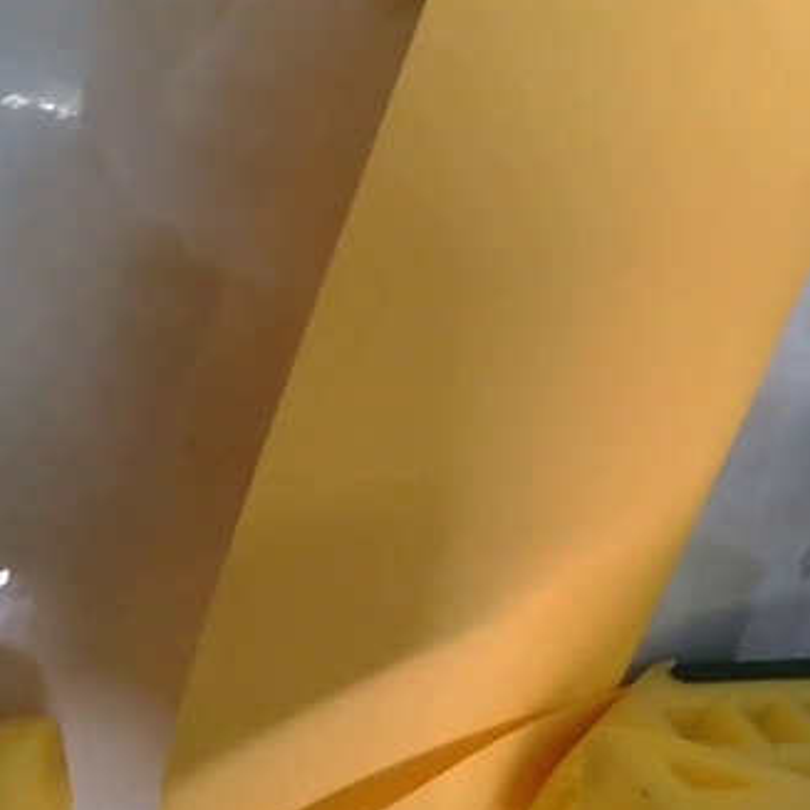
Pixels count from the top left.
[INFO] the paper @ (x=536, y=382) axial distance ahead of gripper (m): 0.030
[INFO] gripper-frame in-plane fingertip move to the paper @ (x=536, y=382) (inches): 0.9 to the right, 1.1 up
